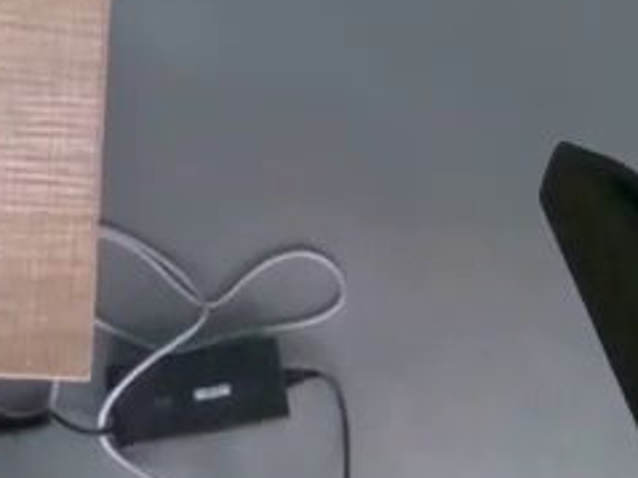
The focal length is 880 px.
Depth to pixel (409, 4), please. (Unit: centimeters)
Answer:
119.3 cm.
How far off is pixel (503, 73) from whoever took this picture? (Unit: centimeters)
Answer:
122.4 cm.
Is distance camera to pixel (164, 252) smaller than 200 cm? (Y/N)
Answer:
Y.
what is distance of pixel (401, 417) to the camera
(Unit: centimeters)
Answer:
108.9 cm.
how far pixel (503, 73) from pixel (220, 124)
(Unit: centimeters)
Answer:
39.4 cm.
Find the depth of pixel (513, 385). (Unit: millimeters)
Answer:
1146 mm.
